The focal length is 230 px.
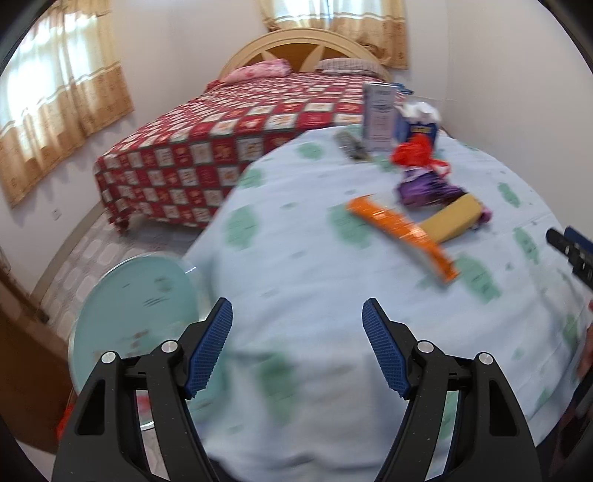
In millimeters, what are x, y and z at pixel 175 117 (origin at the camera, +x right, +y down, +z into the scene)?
(-666, -691, 982)

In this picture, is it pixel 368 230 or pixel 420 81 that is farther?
pixel 420 81

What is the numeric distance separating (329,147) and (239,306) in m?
0.321

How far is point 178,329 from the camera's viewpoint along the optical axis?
13.66 inches

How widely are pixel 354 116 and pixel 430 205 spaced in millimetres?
413

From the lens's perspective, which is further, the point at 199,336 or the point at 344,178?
the point at 344,178

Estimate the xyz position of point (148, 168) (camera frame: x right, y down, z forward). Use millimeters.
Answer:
(-643, -326, 796)

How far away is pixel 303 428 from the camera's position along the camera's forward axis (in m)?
0.120

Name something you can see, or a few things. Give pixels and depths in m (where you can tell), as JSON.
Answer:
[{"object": "wooden cabinet", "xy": [22, 356]}, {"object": "teal trash bin", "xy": [136, 307], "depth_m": 0.285}]

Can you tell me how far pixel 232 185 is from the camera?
0.773 meters

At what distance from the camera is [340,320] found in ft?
0.552

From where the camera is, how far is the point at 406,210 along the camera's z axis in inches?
10.38

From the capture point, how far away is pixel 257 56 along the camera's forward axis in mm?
1865

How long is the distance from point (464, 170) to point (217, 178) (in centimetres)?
74.9

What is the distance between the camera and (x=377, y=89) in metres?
0.300

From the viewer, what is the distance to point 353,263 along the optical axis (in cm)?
21.2

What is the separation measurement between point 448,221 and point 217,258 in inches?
10.05

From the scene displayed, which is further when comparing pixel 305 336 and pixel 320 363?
pixel 305 336
